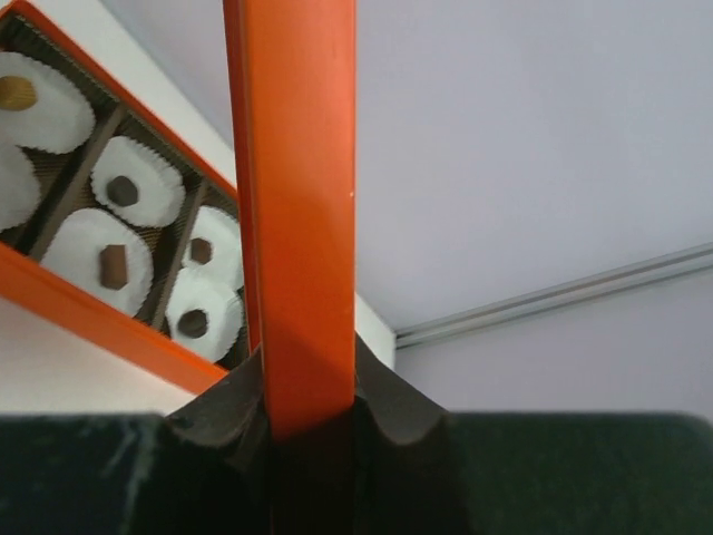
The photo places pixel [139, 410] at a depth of three hundred eighty-nine millimetres.
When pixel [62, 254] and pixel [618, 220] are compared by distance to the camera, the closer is pixel [62, 254].
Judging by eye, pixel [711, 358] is six hundred sixteen millimetres from the camera.
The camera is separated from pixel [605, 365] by six hundred seventy-eight millimetres.
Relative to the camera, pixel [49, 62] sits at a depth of three hundred eighty-one millimetres.
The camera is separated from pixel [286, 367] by eighty-one millimetres.
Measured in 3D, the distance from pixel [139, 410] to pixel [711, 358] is six hundred fifty-two millimetres.
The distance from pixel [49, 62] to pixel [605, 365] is seven hundred thirty millimetres.
